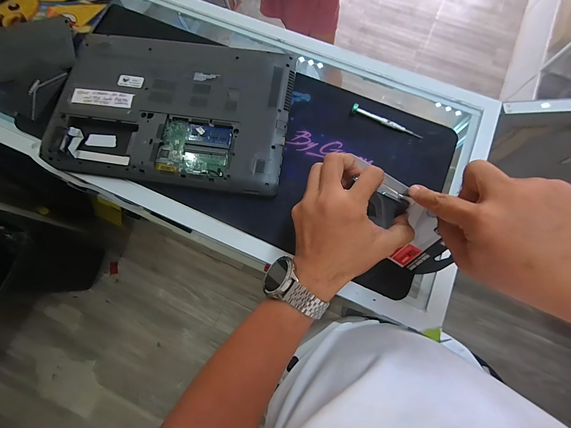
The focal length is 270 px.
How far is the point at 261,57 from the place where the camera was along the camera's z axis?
461mm

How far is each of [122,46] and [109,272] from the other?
1.219 m

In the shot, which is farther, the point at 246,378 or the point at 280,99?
the point at 280,99

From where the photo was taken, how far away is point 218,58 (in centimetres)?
45.9

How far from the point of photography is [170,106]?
17.26 inches

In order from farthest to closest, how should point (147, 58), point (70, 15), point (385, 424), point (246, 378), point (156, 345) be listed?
1. point (156, 345)
2. point (70, 15)
3. point (147, 58)
4. point (246, 378)
5. point (385, 424)

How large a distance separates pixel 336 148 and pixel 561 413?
1.742 meters

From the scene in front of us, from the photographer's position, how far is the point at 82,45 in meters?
0.485

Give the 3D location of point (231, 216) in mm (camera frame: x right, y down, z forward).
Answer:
(-82, 4, 411)

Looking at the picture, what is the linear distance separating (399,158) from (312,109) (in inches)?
6.50

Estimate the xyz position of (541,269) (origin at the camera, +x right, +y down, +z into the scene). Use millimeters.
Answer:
(179, 39, 191)

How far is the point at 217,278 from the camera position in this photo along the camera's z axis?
1373 millimetres

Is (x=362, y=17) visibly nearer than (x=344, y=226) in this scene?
No

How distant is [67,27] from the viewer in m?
0.499

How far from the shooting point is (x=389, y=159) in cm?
43.7

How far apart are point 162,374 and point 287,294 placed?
1325 millimetres

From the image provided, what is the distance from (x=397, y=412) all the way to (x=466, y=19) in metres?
2.513

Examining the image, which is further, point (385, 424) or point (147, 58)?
point (147, 58)

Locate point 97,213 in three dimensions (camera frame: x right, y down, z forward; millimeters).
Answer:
(-925, -1, 1345)

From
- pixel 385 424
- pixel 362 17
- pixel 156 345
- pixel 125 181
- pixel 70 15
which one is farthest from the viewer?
pixel 362 17

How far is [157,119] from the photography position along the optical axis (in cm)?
43.3

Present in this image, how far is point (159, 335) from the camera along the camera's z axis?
1292mm

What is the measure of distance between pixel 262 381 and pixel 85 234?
1.412m
